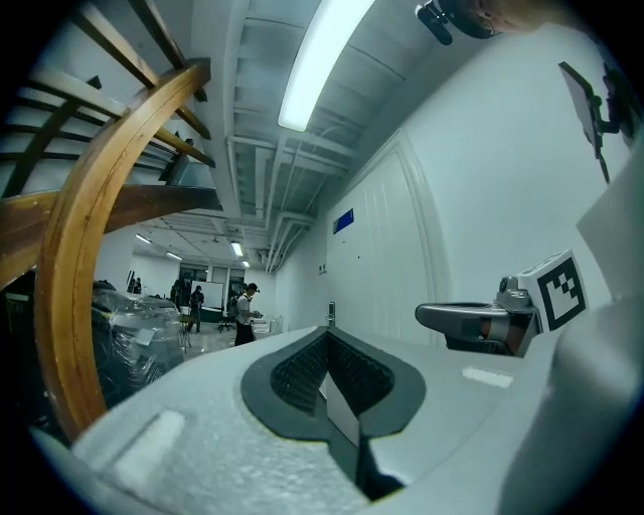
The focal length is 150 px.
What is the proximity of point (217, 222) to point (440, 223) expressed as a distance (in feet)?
10.240

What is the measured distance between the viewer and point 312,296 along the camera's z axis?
1.844 m

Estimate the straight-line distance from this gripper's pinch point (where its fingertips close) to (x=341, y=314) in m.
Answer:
1.041

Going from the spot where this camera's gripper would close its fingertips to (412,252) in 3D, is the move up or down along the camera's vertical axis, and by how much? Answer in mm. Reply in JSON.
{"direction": "up", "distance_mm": 61}

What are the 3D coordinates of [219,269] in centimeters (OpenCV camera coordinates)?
(-335.7, 47.1, 436.0)

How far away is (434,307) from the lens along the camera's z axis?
14.1cm

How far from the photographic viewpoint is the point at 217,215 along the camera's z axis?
2066mm

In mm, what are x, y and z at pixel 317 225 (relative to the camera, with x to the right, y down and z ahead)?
(-79, -378, 1962)

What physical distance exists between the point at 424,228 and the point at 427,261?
140 millimetres

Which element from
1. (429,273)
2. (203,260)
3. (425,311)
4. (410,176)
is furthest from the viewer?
(203,260)

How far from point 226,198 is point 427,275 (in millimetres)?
2160

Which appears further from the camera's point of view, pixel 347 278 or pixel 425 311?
pixel 347 278

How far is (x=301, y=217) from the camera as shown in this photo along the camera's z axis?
2.008 metres

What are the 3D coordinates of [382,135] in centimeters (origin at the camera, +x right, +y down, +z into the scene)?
(41.2, -83.1, 85.5)

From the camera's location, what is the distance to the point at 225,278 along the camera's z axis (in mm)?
4339

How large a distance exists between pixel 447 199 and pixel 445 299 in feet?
1.278

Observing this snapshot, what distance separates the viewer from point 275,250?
11.614 feet

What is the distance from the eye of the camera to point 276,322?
3.789 meters

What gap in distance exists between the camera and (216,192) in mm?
1537

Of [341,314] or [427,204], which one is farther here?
[341,314]

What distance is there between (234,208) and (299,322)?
194.9cm

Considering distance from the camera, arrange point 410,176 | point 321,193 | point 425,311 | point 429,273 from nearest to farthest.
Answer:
point 425,311 → point 429,273 → point 410,176 → point 321,193

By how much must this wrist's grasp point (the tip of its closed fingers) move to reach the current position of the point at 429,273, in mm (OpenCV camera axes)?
(421, 22, 433)

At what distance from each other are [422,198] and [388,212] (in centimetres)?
20.5

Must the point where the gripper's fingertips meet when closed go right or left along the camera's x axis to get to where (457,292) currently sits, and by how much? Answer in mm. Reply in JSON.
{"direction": "right", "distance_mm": 468}

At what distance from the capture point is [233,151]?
113.4 cm

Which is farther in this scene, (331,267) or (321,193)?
(321,193)
